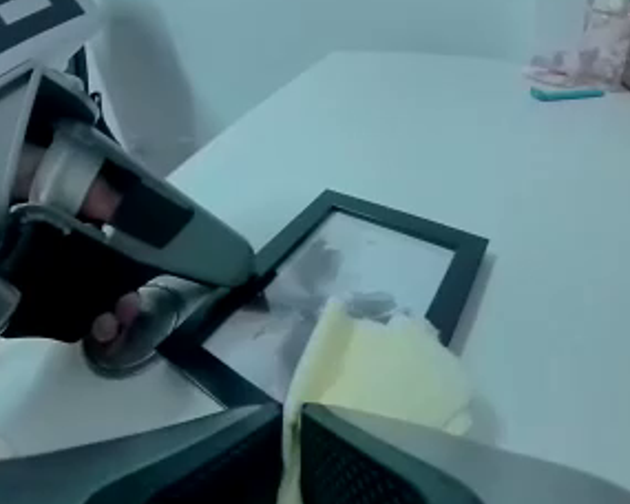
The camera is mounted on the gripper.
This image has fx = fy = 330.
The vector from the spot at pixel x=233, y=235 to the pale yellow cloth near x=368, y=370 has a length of 86 mm.
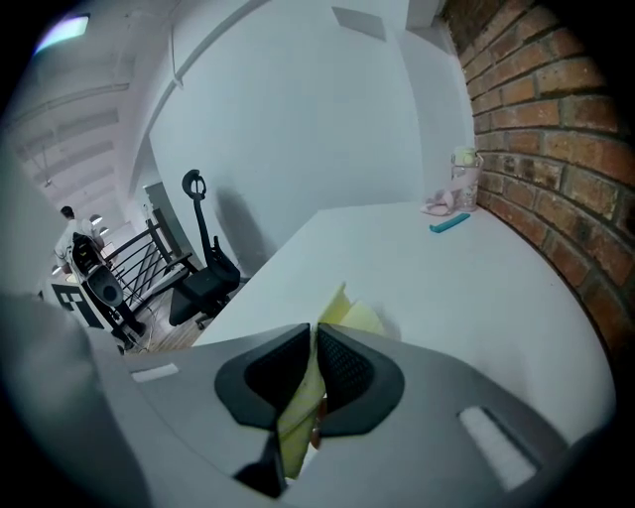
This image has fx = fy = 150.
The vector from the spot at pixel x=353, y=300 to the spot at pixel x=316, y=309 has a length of 53 mm.
